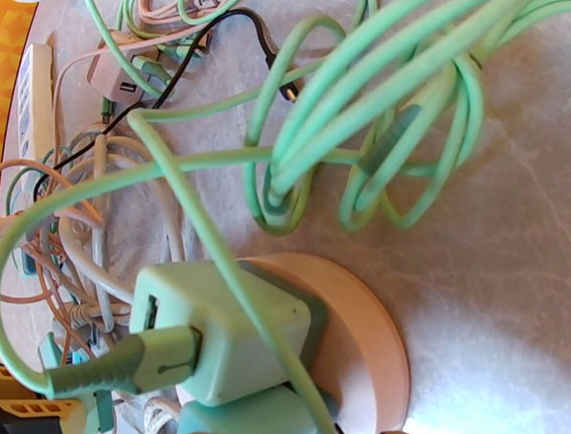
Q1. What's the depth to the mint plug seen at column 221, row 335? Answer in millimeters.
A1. Close to 87 mm.

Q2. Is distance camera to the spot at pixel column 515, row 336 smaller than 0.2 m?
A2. Yes.

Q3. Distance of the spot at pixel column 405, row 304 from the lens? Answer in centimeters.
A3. Maybe 12.8 cm.

